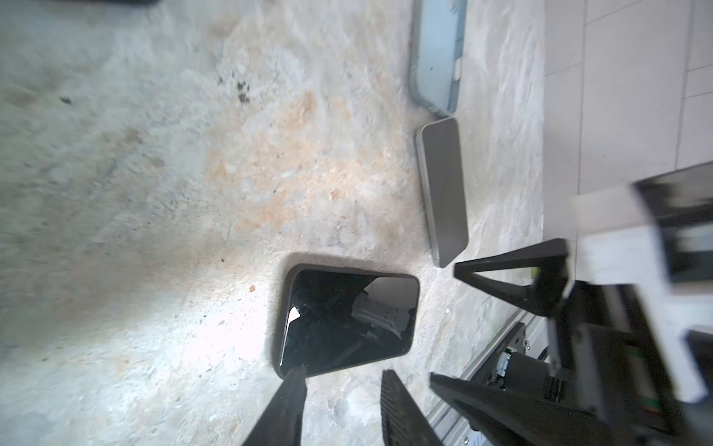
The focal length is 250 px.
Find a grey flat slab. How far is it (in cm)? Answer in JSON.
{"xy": [443, 193], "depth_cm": 27.4}
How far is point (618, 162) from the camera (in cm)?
47.9
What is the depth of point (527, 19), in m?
0.413
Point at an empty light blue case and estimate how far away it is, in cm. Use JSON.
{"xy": [437, 53], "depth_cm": 26.4}
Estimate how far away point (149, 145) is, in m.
0.123
